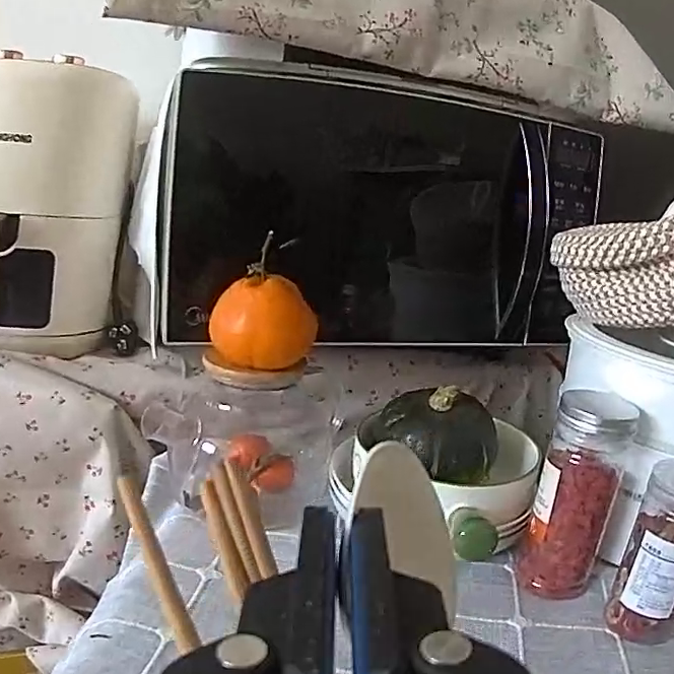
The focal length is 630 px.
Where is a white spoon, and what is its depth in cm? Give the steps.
Position in the image: (405, 515)
Edges: (367, 460), (455, 584)
Apparent span = sqrt((455 - 367)^2 + (584 - 460)^2) = 152 px
Real span ≈ 3.5 cm
Depth = focal length * real span / apparent span = 630 * 3.5 / 152 = 14.5 cm
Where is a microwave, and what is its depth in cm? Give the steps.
Position in the image: (369, 210)
Edges: (378, 345), (384, 78)
Apparent span = sqrt((384 - 378)^2 + (345 - 78)^2) = 267 px
Real span ≈ 25.1 cm
Depth = focal length * real span / apparent span = 630 * 25.1 / 267 = 59.2 cm
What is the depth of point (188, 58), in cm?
48.8
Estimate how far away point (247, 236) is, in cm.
52.3
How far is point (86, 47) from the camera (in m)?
0.692
